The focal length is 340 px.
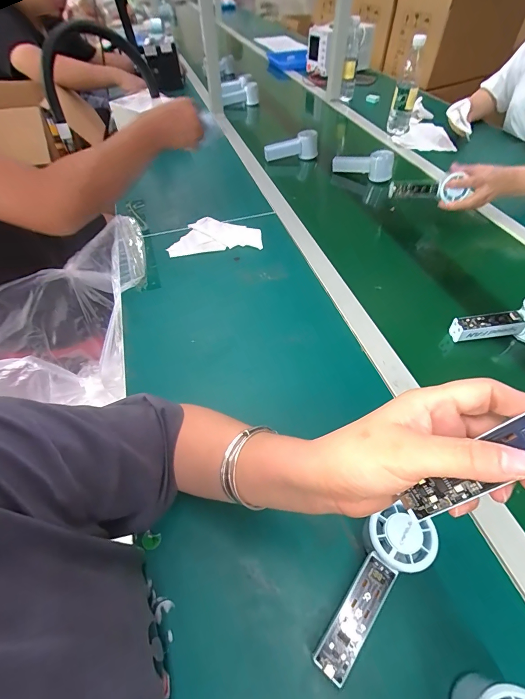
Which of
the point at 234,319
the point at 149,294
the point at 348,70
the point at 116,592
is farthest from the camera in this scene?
the point at 348,70

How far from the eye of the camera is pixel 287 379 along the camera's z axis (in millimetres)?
513

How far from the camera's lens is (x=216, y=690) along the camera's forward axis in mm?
286

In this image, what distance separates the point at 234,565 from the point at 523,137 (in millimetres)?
1305

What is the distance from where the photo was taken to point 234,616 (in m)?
0.317

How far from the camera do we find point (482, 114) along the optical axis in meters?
1.113

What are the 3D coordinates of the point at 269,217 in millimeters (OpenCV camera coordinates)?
(16, -298, 763)

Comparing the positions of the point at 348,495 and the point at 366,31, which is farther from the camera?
the point at 366,31

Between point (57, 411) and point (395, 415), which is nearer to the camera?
point (395, 415)

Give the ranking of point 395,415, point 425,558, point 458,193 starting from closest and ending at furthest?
point 395,415, point 425,558, point 458,193

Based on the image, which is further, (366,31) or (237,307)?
(366,31)

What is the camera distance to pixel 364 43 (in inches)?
55.85

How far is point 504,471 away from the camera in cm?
16.2

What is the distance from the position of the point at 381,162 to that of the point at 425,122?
45.1 centimetres

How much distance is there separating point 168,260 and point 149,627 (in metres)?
0.582

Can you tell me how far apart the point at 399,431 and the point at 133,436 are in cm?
21.0

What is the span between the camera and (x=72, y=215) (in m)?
0.709

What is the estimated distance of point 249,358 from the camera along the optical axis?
0.508 metres

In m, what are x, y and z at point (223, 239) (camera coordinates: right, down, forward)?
(-0.080, -0.228, 0.701)

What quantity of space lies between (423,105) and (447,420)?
134.7 cm

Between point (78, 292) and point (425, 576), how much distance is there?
86.8 cm

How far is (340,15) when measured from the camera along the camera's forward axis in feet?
3.607

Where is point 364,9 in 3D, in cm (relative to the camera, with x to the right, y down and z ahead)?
(61.6, -205.6, 204.4)
